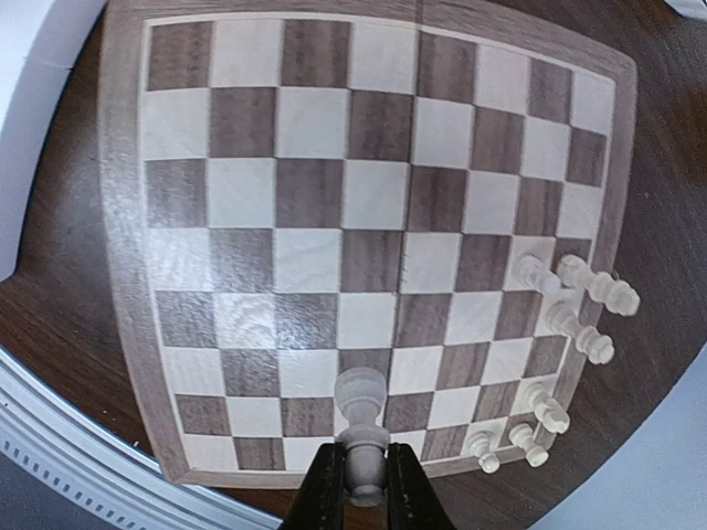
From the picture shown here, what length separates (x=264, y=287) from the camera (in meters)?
0.17

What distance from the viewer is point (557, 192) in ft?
0.57

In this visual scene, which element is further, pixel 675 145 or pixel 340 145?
pixel 675 145

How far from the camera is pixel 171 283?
160 mm

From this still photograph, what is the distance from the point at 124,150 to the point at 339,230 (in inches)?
4.13

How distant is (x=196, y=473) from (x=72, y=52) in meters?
0.25

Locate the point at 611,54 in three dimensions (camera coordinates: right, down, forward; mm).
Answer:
(142, -117, 155)

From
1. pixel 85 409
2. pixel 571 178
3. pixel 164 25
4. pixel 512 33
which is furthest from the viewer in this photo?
pixel 85 409

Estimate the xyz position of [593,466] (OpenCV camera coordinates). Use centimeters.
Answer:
(25.9, 22.6, 31.4)

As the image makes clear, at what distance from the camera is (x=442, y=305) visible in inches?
7.24

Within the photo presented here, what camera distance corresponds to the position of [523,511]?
0.32 metres

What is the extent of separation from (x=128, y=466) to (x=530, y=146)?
13.39 inches

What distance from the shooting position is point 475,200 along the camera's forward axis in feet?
0.56

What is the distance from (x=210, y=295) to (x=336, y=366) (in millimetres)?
72

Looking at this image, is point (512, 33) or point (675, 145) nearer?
point (512, 33)

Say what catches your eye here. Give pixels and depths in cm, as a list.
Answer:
- board (277, 221): 15.9 cm

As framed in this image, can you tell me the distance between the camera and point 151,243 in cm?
15.3

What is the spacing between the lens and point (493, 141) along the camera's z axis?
0.16 m
